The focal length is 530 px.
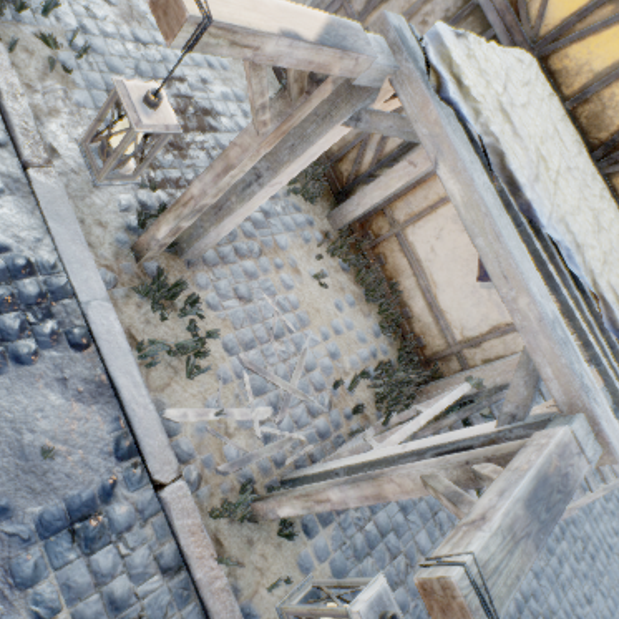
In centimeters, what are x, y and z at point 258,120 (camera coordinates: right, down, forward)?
(-36, -128, 356)

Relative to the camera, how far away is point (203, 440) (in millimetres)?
4915

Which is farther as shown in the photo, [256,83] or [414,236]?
[414,236]

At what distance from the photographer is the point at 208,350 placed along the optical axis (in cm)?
515

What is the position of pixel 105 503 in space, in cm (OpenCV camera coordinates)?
(-163, 154, 410)

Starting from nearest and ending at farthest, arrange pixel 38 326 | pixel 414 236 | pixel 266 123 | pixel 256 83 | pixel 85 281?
pixel 256 83 < pixel 266 123 < pixel 38 326 < pixel 85 281 < pixel 414 236

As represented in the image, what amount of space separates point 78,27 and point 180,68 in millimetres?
1307

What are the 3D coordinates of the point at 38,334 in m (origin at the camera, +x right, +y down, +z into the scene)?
(-2.25, 0.20, 4.22)

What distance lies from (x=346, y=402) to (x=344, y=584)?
12.6ft

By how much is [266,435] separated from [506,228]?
123 inches

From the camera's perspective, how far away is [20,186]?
4.59 m

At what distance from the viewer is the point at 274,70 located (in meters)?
8.11

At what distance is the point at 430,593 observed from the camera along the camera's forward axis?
2080 millimetres

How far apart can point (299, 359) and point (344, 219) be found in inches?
91.6

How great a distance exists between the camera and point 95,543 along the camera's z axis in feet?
12.9

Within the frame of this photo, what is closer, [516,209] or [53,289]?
[516,209]

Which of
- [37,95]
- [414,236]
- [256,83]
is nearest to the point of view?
[256,83]

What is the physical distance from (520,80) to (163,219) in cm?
345

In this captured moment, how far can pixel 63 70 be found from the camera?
5.39 meters

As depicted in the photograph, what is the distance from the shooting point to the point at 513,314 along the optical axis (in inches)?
139

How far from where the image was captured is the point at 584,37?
5.68 meters

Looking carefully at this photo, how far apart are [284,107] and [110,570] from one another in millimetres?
3646

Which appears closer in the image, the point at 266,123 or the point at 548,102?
the point at 266,123
